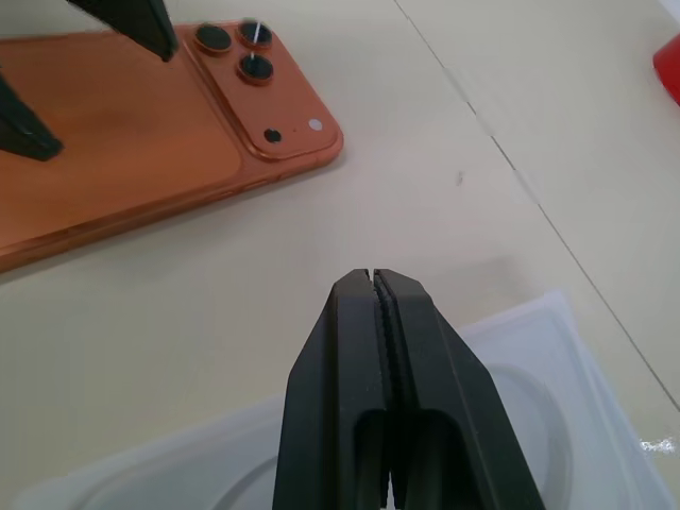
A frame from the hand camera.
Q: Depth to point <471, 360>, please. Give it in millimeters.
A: 67 mm.
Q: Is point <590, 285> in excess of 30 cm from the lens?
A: No.
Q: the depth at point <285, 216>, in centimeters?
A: 16.2 cm.
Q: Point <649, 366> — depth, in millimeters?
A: 187 mm.
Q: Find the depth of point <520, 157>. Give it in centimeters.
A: 22.8 cm.
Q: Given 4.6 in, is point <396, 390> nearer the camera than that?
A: Yes.
